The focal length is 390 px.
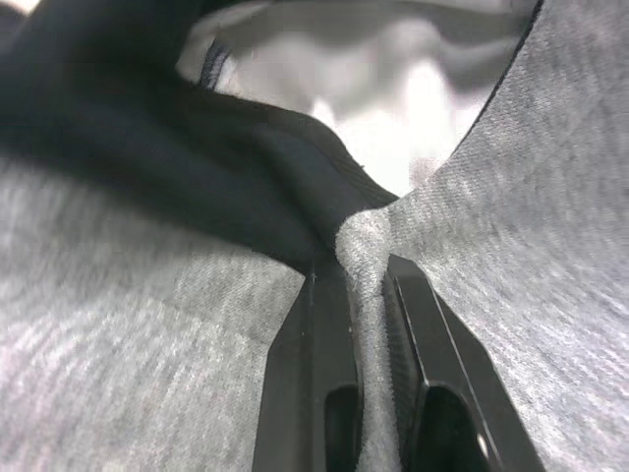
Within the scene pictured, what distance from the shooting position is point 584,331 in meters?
0.089

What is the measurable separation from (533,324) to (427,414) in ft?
0.157

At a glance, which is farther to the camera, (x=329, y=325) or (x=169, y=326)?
(x=169, y=326)

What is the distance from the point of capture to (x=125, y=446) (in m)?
0.078

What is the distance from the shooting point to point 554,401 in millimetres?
82

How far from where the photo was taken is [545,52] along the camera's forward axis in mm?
95

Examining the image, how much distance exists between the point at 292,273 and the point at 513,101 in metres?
0.071

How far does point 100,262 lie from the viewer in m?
0.100

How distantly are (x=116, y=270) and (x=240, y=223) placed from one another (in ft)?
0.111

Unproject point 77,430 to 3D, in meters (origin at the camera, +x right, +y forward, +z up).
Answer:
(-0.052, 0.083, -0.042)

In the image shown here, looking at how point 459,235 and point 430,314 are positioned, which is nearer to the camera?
point 430,314

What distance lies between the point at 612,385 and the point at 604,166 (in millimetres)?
52

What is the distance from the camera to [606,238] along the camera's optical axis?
0.093 m

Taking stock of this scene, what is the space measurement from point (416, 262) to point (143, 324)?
0.224ft

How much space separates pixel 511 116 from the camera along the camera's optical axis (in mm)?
98

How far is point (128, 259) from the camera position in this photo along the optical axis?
0.328 ft

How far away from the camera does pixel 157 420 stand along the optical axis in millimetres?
83

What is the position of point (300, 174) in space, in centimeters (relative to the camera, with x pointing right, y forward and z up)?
(-0.4, 10.1, 1.6)

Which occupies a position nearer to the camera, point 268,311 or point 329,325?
point 329,325

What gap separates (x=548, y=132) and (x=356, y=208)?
0.053 metres

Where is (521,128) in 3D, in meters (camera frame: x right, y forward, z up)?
(0.052, 0.097, 0.028)
